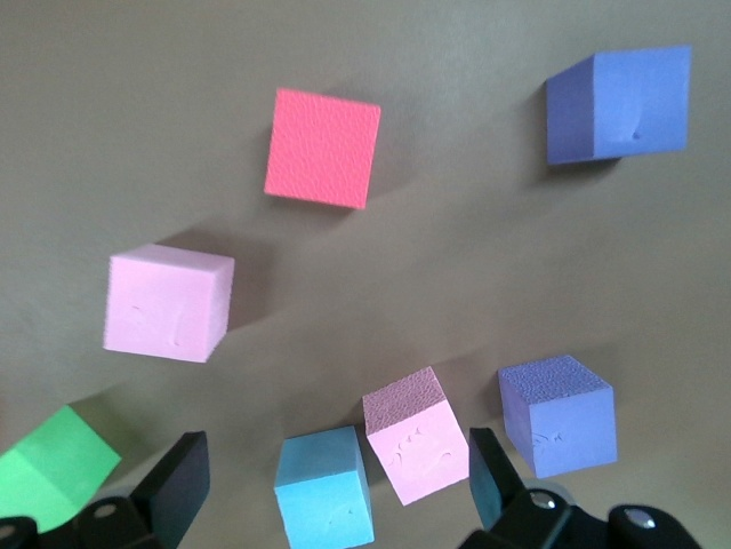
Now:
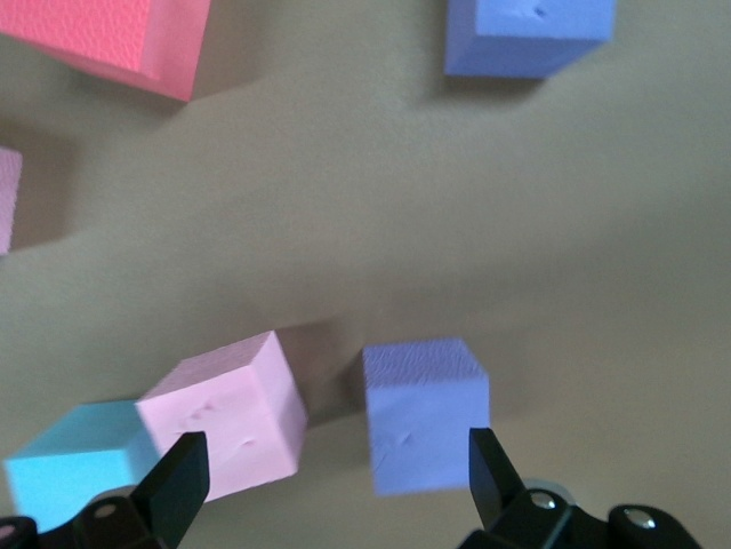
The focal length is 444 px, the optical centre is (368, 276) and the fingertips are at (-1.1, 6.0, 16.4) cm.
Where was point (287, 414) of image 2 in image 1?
[461, 429]
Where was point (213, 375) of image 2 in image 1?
[418, 409]
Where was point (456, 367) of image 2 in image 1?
[583, 381]
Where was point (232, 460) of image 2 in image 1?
[435, 468]
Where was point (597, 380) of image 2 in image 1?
[677, 372]
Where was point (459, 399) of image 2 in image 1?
[592, 405]
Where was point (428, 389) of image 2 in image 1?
[569, 400]
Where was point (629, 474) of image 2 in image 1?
[710, 438]
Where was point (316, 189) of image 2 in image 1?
[456, 258]
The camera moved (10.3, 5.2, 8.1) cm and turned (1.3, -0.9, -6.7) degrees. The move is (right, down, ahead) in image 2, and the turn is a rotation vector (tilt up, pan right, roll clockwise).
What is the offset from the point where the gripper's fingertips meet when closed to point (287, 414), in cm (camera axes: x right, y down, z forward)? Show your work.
In image 1: (461, 429)
Lens distortion: small
Without the rotation = (461, 429) rotated by (-1.3, 0.9, 6.7) degrees = (450, 451)
Disparity in x = 450 - 287 = 163 px
Pixels from centre = 450 - 368 = 82 px
Depth = (focal length · move right - pixels from centre · move ahead) / disparity = (444 · 10.3 - 82 · 8.1) / 163 = (4573.2 - 664.2) / 163 = 3909 / 163 = 24.0 cm
Right of the camera = (x - centre x) · depth / focal length = (287 - 368) · 24.0 / 444 = -4.4 cm
Down from the camera = (y - centre y) · depth / focal length = (414 - 276) · 24.0 / 444 = 7.5 cm
From the fingertips = (right, down, depth) - fingertips = (-4.4, 7.5, 24.0) - (-1.1, 6.0, 16.4) = (-3.3, 1.5, 7.6) cm
Between the fingers? no
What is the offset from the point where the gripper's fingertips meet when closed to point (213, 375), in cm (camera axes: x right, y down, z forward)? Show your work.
In image 1: (418, 409)
Lens distortion: small
Without the rotation = (418, 409) rotated by (-1.3, 0.9, 6.7) degrees = (409, 426)
Disparity in x = 409 - 213 = 196 px
Pixels from centre = 409 - 368 = 41 px
Depth = (focal length · move right - pixels from centre · move ahead) / disparity = (444 · 10.3 - 41 · 8.1) / 196 = (4573.2 - 332.1) / 196 = 4241.1 / 196 = 21.6 cm
Right of the camera = (x - centre x) · depth / focal length = (213 - 368) · 21.6 / 444 = -7.5 cm
Down from the camera = (y - centre y) · depth / focal length = (375 - 276) · 21.6 / 444 = 4.8 cm
From the fingertips = (right, down, depth) - fingertips = (-7.5, 4.8, 21.6) - (-1.1, 6.0, 16.4) = (-6.4, -1.2, 5.2) cm
Between the fingers? no
